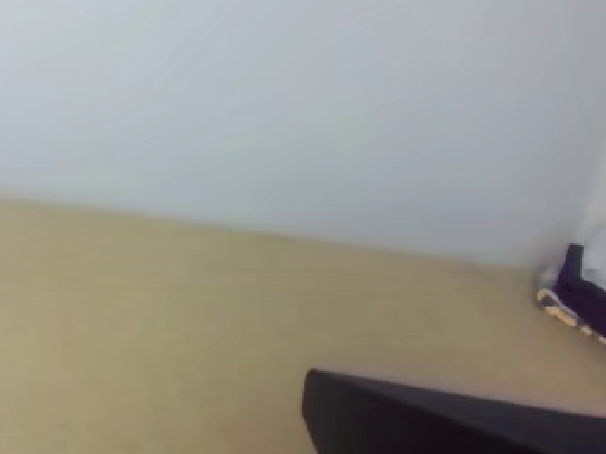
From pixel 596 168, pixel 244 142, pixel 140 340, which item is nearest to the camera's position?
pixel 140 340

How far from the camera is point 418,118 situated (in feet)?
3.016

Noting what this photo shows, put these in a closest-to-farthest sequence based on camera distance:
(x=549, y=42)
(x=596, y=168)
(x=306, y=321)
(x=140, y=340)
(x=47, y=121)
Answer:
(x=140, y=340), (x=306, y=321), (x=47, y=121), (x=549, y=42), (x=596, y=168)

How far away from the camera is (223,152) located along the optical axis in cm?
79.6

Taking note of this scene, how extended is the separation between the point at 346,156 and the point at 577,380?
1.592ft

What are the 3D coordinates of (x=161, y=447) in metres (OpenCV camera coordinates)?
(-0.063, 0.106, 0.265)

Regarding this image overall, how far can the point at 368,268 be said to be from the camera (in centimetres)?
60.3

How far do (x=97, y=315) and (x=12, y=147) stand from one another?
422 mm

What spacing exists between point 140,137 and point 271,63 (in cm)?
20.1

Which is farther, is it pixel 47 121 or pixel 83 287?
pixel 47 121

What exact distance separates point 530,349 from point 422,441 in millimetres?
528

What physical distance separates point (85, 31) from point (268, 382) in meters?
0.503

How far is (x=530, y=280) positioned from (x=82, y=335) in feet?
2.142

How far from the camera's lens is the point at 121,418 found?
0.272 metres

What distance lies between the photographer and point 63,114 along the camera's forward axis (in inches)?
26.81

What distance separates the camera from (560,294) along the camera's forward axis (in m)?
0.710

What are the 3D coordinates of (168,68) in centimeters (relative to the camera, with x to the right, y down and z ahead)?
(-16.3, -20.0, 71.6)

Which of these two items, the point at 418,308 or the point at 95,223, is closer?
the point at 95,223

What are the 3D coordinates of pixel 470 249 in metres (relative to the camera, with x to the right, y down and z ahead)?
(0.321, 0.040, 1.100)

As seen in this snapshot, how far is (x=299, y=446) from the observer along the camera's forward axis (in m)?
0.305

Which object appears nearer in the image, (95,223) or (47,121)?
(95,223)

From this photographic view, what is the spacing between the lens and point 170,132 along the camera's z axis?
75.2cm

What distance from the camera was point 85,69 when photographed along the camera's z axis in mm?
671
